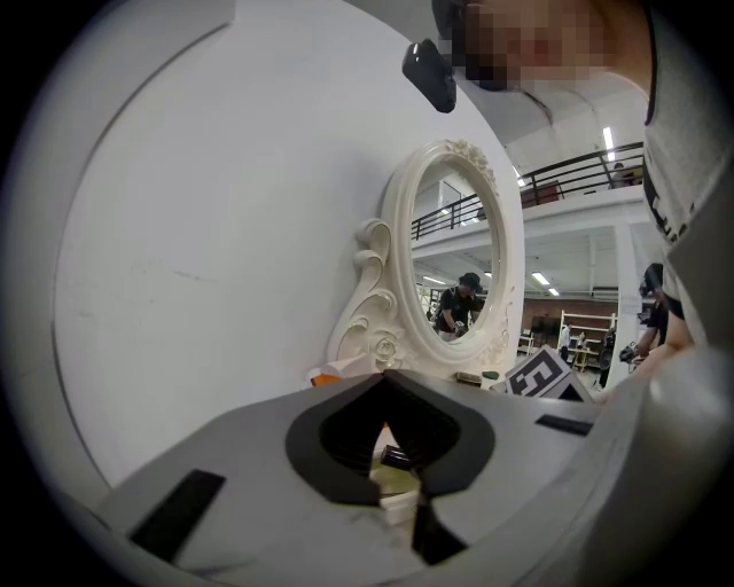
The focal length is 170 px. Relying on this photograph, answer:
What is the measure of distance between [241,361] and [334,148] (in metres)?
0.431

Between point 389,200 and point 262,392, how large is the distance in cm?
43.3

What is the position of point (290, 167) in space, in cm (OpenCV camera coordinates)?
(-15.1, -22.2, 25.3)

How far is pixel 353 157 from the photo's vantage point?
0.303m

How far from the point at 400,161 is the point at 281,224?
30.7 centimetres

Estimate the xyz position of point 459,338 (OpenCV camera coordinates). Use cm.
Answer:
(23.9, 13.4, 45.3)

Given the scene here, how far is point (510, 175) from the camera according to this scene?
0.756 meters

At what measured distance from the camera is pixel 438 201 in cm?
44.1

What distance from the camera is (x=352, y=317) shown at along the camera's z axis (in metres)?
0.303

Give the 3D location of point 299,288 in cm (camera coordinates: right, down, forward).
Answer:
(-12.6, -0.5, 27.8)

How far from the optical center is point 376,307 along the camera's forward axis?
1.065 feet

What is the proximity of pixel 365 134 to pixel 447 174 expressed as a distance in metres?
0.259

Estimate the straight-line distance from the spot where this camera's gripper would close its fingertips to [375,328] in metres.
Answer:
0.211

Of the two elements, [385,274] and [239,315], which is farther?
[385,274]

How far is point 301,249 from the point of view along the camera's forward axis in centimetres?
27.5

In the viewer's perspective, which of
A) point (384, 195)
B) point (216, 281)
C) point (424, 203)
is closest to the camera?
point (216, 281)

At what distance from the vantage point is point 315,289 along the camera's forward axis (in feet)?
0.952

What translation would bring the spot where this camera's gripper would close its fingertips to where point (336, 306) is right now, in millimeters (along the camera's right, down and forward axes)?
(-77, -26, 197)

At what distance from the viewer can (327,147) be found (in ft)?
0.911

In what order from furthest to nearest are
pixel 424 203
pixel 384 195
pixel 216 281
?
pixel 424 203
pixel 384 195
pixel 216 281

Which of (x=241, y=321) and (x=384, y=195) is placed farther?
(x=384, y=195)

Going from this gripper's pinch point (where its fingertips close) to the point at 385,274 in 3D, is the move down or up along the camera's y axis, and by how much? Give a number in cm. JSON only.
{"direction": "up", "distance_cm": 8.5}

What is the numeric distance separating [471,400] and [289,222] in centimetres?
31.8

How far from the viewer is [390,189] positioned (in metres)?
0.323

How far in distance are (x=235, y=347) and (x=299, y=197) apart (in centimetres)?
27.7

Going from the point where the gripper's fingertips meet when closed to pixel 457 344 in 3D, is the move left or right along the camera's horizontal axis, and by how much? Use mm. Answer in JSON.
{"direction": "right", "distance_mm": 214}

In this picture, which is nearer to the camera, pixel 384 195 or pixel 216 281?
pixel 216 281
